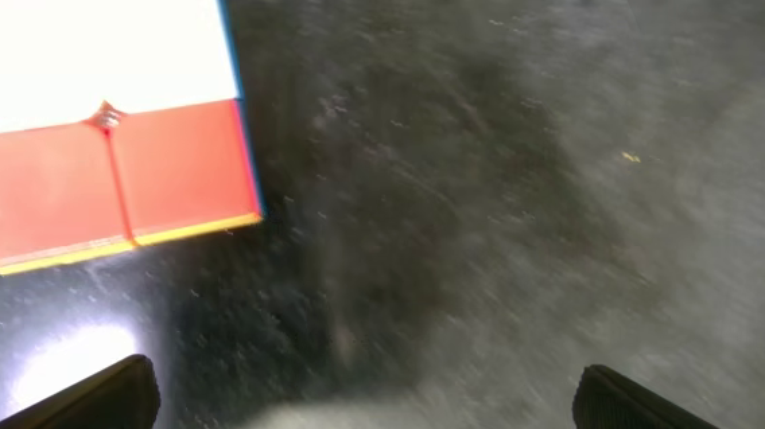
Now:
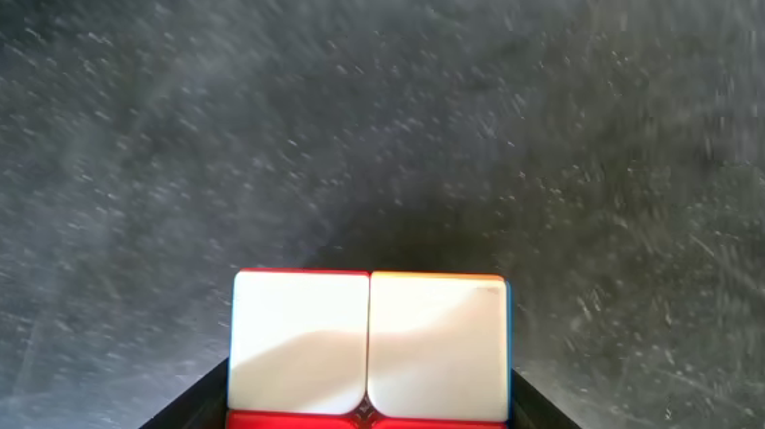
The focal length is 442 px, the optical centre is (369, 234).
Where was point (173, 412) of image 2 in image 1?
on the gripper
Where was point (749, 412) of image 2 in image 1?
[446, 200]
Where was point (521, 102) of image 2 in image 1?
out of view
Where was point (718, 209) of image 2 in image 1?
[443, 37]
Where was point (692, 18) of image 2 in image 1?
out of view
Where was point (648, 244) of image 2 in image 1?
[386, 58]
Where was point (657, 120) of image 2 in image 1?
out of view
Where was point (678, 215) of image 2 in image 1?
[412, 37]
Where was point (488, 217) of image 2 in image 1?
[247, 14]
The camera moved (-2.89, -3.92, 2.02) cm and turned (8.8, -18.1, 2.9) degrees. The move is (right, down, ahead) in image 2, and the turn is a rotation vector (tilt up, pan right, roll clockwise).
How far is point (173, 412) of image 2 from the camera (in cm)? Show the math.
Same point in image 1: it moves with the camera, so can't triangulate
Estimated depth ≈ 6.9 cm
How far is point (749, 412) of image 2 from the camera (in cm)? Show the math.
Same point in image 1: (446, 200)
Lens distortion: small
Corrected for the turn = (446, 200) rotated by (-8.8, 18.1, -2.9) degrees = (604, 260)
Disparity in y = 260 - 412 = -152 px
Pixels from centre = 260 - 234 = 26 px
Depth = (focal length · move down - pixels from centre · move ahead) / disparity = (442 · (-3.92) - 26 · 2.02) / (-152) = (-1732.64 - 52.52) / (-152) = -1785.16 / (-152) = 11.7 cm
